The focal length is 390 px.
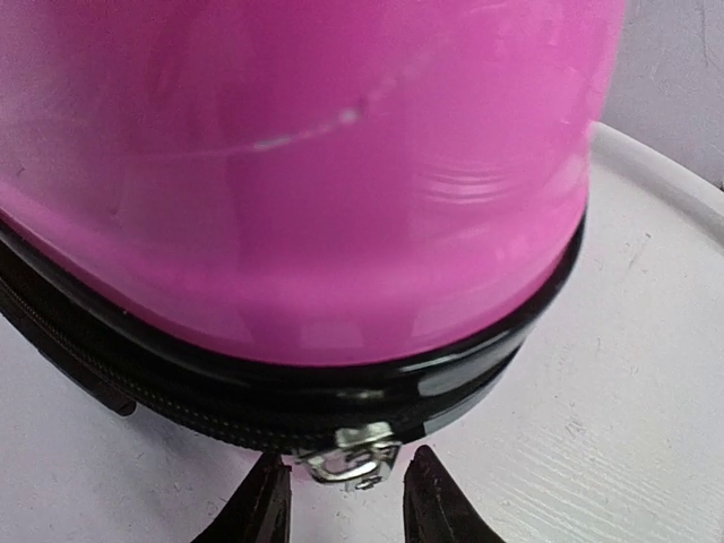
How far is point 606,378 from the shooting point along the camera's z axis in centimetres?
18.8

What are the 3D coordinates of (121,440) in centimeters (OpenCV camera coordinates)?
(-12.1, 9.2, 16.4)

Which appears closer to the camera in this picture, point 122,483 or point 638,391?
point 122,483

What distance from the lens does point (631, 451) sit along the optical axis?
0.156 metres

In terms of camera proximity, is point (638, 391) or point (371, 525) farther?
point (638, 391)

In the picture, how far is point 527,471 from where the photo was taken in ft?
0.516

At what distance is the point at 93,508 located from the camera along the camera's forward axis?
13.6 centimetres

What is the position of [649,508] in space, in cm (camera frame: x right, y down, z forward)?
(15.7, 12.8, 13.3)

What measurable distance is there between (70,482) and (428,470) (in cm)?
19.0

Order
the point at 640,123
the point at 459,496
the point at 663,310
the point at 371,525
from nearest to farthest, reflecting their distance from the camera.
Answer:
1. the point at 459,496
2. the point at 371,525
3. the point at 663,310
4. the point at 640,123

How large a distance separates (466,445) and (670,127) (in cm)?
52.0

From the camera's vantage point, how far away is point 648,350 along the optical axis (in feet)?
0.653

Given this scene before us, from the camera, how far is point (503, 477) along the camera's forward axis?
156mm

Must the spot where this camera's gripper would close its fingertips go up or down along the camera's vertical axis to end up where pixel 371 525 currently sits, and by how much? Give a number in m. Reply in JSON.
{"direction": "down", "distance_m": 0.062}

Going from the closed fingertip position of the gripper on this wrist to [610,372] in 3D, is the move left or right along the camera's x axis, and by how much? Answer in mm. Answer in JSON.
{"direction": "right", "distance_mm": 155}

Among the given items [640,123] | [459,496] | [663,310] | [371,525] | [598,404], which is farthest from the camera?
[640,123]

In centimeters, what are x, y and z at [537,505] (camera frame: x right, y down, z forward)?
(8.8, 11.4, 14.5)

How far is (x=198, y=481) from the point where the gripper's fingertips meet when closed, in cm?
10.7

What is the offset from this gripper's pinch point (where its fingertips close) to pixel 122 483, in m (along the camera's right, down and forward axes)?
(-0.114, 0.056, 0.055)

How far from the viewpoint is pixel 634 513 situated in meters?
0.133

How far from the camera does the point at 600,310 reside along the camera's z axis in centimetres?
22.2

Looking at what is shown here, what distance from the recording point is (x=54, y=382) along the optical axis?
0.595ft

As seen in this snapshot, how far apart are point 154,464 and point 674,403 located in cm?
30.0

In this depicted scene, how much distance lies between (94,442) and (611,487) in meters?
0.273

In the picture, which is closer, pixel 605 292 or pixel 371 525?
pixel 371 525

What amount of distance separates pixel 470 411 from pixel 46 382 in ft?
0.820

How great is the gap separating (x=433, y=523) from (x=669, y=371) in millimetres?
225
